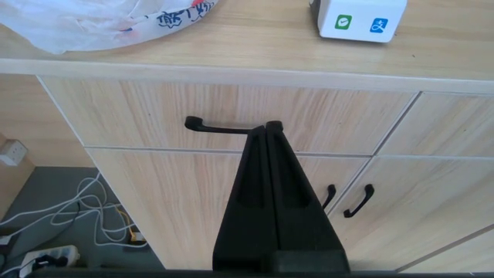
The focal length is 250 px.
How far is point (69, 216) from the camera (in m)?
1.10
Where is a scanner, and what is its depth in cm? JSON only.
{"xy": [361, 18], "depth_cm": 30.4}
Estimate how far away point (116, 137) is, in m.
0.35
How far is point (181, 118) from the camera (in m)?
0.32
